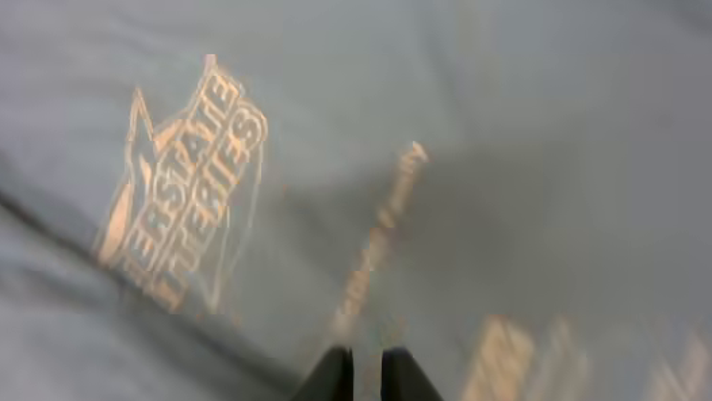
In camera coordinates, the point at (454, 331) has a depth of 16 centimetres.
The real-world distance between the point at (536, 25) and the point at (92, 206) is approximately 19 centimetres.
The point at (661, 338) is at a depth of 16 centimetres.
Measured from the camera, the point at (536, 25) is 17 centimetres away.
The distance from the camera to the point at (375, 152) is 17 centimetres.
As far as I can tell, the point at (92, 206) is 18 centimetres from the camera.
The camera sees the point at (214, 159) at a depth of 18 centimetres.
The 3D distance between the point at (650, 91) and the point at (214, 159) comes to 17 centimetres.
